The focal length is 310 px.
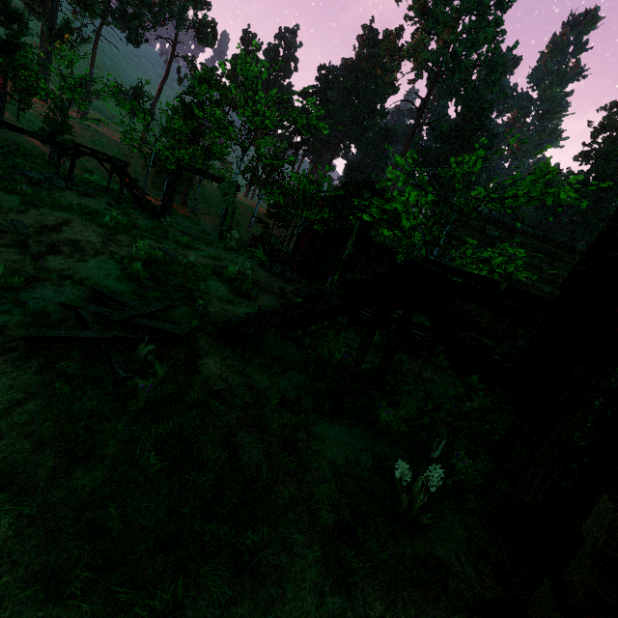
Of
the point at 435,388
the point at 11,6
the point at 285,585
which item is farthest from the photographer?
the point at 11,6

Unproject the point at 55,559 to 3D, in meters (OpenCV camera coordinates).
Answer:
(-1.63, 1.61, 1.99)

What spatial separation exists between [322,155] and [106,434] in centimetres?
7231

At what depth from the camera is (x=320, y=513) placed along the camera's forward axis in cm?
270

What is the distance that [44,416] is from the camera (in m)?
2.72

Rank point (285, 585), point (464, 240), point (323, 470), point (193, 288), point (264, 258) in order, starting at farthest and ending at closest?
point (464, 240) > point (264, 258) > point (193, 288) > point (323, 470) > point (285, 585)

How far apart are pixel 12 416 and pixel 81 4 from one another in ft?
167

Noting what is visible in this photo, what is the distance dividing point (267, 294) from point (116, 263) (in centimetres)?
420

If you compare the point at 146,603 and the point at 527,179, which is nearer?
the point at 146,603

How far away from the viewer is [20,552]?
6.46 ft

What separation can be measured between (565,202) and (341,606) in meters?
6.63

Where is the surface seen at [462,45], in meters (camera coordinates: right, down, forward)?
(21.04, -36.16, 42.47)

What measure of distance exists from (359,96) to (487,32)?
19.8 metres

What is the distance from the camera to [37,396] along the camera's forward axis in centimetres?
295

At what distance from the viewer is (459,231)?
20750 millimetres

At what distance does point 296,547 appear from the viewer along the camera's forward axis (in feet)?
7.99

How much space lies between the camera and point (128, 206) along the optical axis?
619 inches

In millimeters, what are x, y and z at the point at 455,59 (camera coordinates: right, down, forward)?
(20935, -35720, 44219)

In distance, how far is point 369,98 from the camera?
180 ft

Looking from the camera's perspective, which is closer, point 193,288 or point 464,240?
point 193,288

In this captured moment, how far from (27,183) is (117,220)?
3657 mm

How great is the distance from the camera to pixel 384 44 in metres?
46.8
